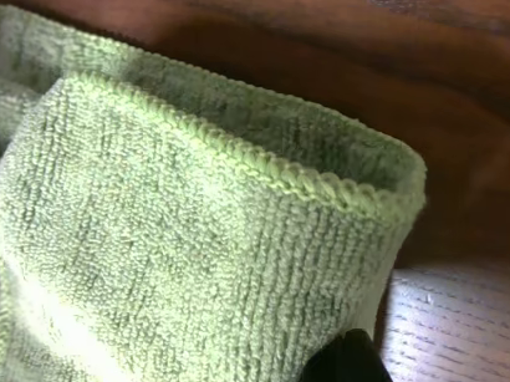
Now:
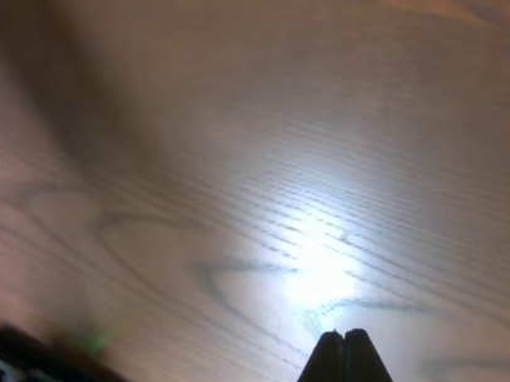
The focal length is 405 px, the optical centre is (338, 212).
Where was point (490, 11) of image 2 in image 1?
out of view
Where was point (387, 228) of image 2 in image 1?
out of view
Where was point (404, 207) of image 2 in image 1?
out of view
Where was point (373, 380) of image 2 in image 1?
on the gripper
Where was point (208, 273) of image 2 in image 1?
out of view
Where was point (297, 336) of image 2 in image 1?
out of view
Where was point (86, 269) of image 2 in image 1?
out of view
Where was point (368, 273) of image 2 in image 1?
out of view
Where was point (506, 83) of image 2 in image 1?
out of view
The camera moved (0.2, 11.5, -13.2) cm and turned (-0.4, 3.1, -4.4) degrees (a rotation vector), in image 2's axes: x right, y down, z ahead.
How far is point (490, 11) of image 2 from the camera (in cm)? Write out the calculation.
In image 1: out of view, so can't triangulate
Depth by eye ≈ 21.7 cm
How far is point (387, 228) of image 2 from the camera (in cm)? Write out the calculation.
In image 1: out of view, so can't triangulate
Depth by eye ≈ 27.0 cm
